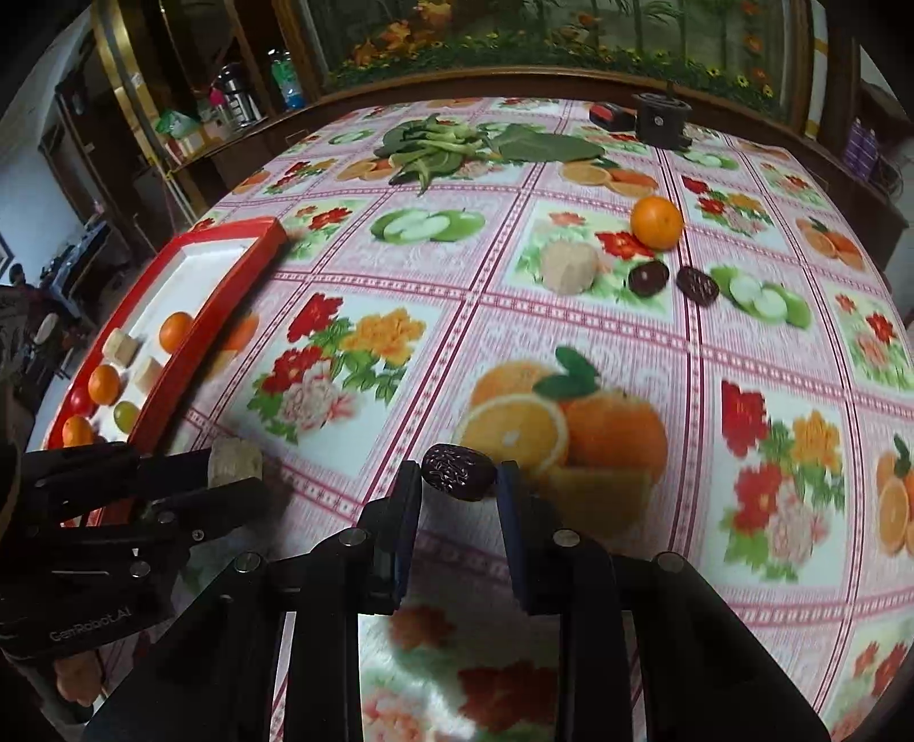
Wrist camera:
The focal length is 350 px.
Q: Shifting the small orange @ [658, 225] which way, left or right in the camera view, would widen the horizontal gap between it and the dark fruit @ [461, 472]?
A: right
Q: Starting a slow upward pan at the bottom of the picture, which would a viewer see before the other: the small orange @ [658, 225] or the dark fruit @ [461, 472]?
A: the dark fruit
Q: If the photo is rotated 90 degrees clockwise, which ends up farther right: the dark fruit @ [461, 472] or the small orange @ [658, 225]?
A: the small orange
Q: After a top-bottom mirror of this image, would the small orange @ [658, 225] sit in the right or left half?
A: right
